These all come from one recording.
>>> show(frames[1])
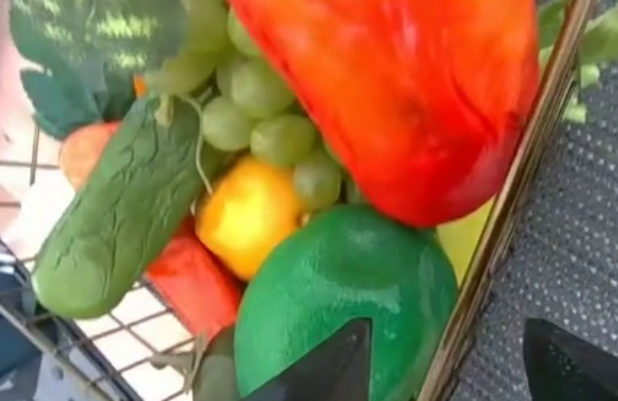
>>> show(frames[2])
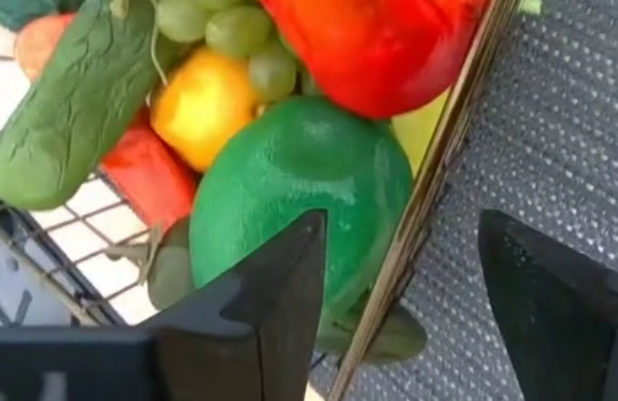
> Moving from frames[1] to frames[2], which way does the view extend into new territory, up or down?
down
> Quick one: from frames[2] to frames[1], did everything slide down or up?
down
